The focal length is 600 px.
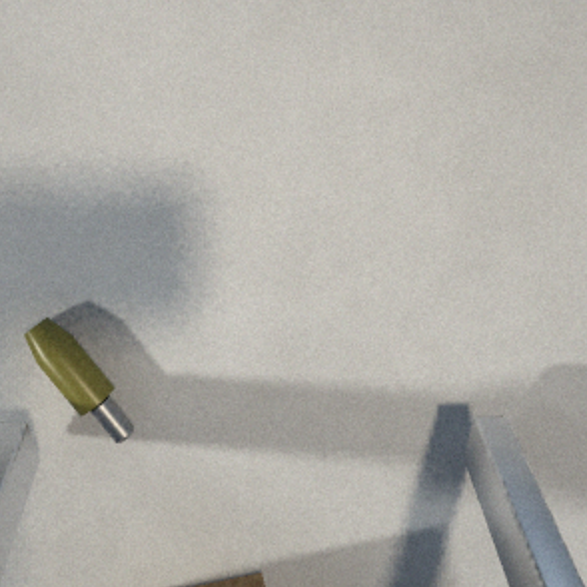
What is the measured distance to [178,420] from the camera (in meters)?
0.148

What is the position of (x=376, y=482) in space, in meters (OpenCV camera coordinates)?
(0.020, 0.046, 0.155)

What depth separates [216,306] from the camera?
0.474 feet

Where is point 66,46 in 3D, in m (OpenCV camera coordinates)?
(-0.053, -0.057, 0.131)

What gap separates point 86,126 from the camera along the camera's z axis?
135 mm

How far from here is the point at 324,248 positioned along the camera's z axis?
14.4 centimetres

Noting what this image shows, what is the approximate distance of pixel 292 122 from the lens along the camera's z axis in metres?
0.139

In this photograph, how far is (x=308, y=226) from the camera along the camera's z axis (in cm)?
14.3

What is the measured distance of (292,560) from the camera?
157 millimetres

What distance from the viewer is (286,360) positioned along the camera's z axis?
0.148 meters
